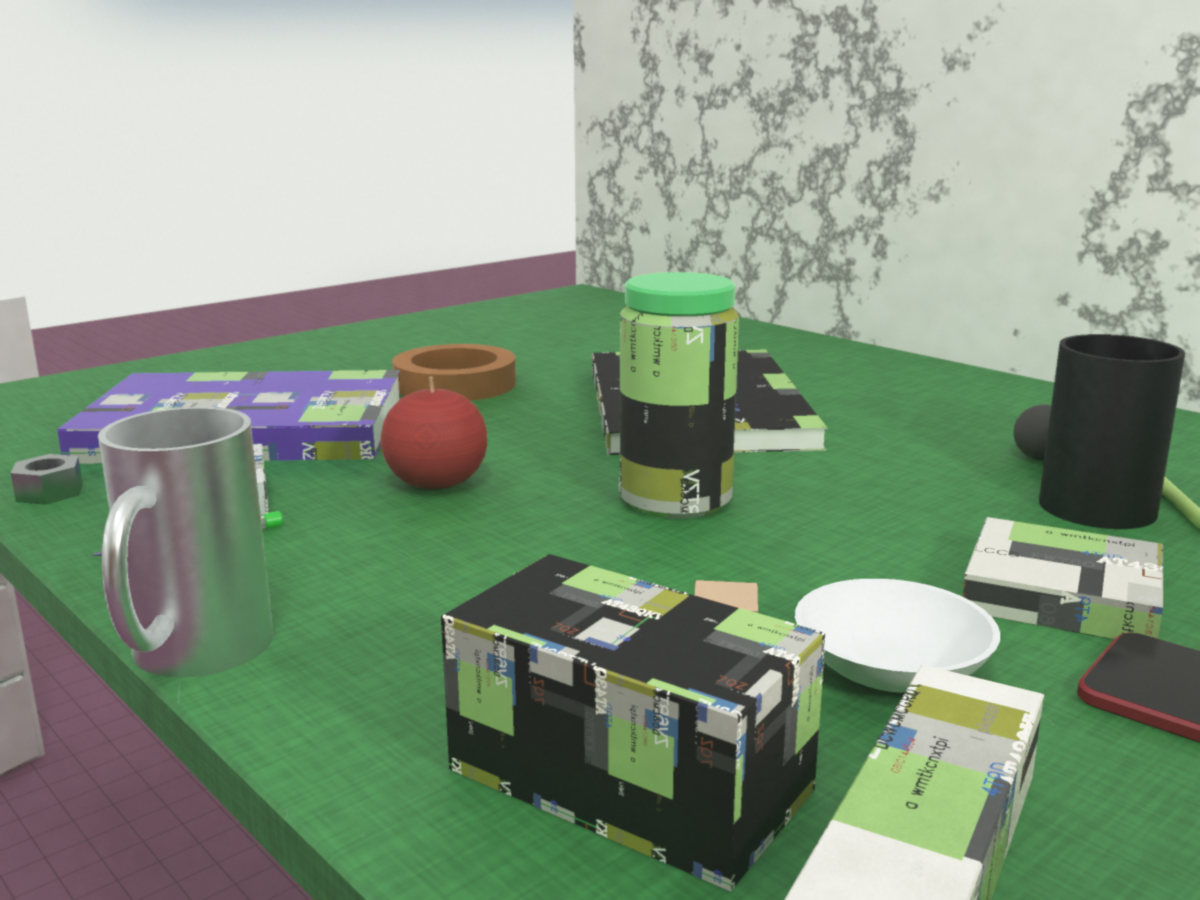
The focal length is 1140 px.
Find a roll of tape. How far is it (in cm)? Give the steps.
Location: (457, 380)
Endpoints: (400, 372), (515, 372)
Apparent span = 515 - 400 = 115 px
True span ~ 9.8 cm
Depth = focal length * true span / apparent span = 1140 * 9.8 / 115 = 97.1 cm
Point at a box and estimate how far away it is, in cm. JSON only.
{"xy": [1067, 579], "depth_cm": 58.2}
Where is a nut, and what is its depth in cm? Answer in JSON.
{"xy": [46, 479], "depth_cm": 74.2}
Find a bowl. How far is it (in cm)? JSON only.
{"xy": [897, 630], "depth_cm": 56.7}
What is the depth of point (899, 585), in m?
0.575
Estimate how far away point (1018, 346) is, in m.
1.034
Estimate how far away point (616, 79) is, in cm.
133.7
